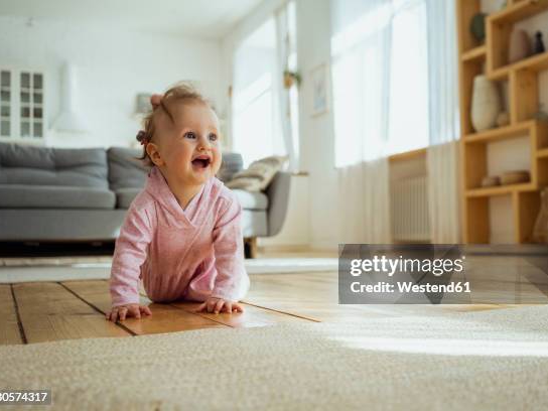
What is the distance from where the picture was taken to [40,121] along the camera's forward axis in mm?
7331

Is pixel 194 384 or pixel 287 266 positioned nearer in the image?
pixel 194 384

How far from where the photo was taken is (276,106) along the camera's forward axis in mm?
6411

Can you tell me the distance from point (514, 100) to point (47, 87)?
19.9ft

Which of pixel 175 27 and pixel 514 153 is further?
pixel 175 27

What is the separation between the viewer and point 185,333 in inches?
31.8

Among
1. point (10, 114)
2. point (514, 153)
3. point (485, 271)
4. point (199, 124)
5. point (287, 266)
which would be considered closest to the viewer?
point (199, 124)

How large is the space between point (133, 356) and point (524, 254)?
2445 millimetres

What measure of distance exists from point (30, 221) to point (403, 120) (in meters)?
2.84

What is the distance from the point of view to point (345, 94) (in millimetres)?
4920

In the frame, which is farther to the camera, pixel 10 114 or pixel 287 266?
pixel 10 114

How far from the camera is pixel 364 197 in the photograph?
4586 mm

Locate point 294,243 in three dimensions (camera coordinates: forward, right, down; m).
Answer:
(5.43, 0.20, 0.36)

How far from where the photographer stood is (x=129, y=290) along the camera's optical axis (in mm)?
1073

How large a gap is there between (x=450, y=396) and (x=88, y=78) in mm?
7739

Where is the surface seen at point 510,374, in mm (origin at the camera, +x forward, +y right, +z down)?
(563, 238, 170)

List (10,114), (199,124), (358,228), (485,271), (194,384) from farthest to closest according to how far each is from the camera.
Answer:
(10,114), (358,228), (485,271), (199,124), (194,384)

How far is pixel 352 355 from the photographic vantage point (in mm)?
659

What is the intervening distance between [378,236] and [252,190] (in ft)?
4.08

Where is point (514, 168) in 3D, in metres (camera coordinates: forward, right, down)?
(3.53, 1.52, -0.23)

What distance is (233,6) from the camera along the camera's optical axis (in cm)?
693

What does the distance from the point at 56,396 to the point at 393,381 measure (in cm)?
31

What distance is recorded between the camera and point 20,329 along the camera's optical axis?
91cm
